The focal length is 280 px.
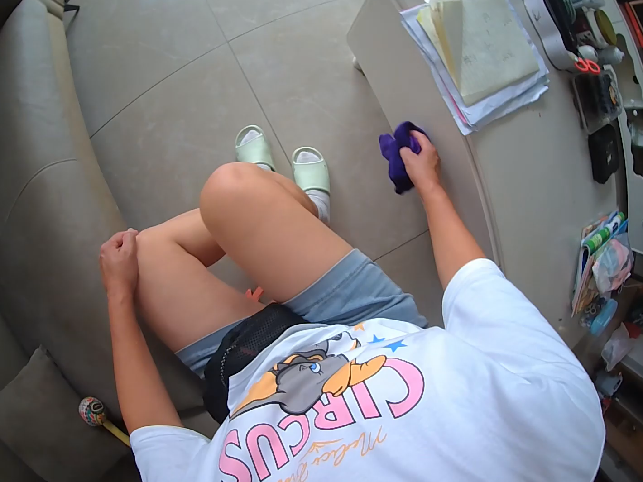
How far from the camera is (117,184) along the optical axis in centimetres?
67.6

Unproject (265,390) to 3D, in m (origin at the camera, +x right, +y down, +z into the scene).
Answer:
(-0.055, 0.149, 0.245)

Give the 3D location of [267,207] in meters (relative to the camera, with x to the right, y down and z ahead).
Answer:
(-0.064, -0.040, 0.329)

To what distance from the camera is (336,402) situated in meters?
0.208

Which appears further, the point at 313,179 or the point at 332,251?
the point at 313,179

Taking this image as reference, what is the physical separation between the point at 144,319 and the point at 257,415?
277 millimetres

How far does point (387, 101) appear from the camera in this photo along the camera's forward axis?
0.612m

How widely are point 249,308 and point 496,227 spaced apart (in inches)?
18.60

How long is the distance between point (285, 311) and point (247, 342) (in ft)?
0.244

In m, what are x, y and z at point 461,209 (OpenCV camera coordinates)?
(0.284, -0.060, 0.514)

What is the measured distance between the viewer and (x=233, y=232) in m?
0.334

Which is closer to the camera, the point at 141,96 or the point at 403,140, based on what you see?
the point at 403,140

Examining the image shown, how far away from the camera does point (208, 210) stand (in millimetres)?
338

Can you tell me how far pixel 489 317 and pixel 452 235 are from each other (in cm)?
16.5

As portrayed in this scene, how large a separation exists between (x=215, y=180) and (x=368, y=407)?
0.309 metres

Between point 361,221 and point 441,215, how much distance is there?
16.64 inches

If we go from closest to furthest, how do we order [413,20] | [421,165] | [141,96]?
1. [413,20]
2. [421,165]
3. [141,96]

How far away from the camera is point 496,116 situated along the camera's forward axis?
0.375 metres

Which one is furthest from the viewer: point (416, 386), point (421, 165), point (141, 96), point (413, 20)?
point (141, 96)

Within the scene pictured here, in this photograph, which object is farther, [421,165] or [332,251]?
[421,165]

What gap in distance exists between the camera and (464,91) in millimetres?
348

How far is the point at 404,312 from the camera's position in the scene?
410 mm

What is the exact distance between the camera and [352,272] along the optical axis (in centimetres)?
38.4
